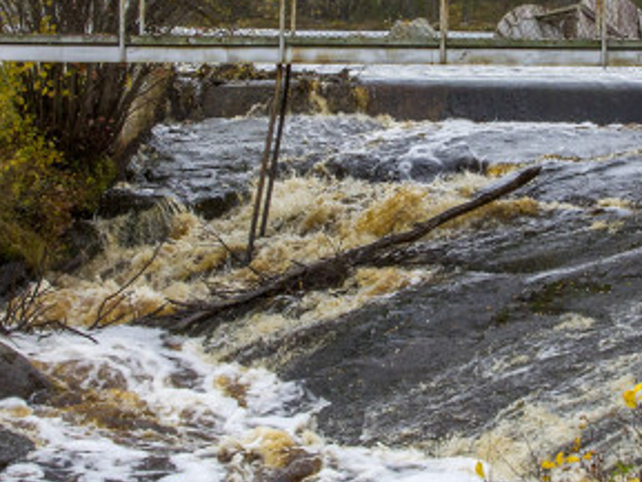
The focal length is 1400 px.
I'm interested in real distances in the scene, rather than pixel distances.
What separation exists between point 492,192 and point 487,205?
19 cm

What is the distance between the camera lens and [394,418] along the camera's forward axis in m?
11.5

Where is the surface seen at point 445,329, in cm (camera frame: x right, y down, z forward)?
(117, 84, 1341)

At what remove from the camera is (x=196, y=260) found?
17.1 metres

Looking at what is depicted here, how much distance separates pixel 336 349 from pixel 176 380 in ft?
5.08

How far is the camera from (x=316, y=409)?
12068mm

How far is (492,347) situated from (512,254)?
292cm

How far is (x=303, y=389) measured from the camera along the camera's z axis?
12639 millimetres

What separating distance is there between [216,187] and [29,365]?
780cm

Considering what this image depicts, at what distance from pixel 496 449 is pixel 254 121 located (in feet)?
55.1

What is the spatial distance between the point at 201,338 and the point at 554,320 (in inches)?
148

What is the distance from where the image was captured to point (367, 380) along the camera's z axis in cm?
1248

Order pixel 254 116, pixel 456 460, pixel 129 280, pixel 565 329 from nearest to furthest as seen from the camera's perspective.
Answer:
pixel 456 460 < pixel 565 329 < pixel 129 280 < pixel 254 116

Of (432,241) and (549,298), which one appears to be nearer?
(549,298)

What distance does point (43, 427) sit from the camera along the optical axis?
37.7 feet

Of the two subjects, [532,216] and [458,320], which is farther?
[532,216]

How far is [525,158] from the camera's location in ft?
68.1

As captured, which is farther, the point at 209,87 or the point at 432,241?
the point at 209,87

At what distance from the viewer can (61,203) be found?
17602mm

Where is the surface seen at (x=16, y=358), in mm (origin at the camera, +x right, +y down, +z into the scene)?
(-2762, 1069, 12611)

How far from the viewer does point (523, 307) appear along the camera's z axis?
13.6 meters

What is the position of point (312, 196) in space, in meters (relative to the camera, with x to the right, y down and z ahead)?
(-0.13, -0.60, 19.10)

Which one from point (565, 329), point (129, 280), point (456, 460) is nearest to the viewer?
point (456, 460)
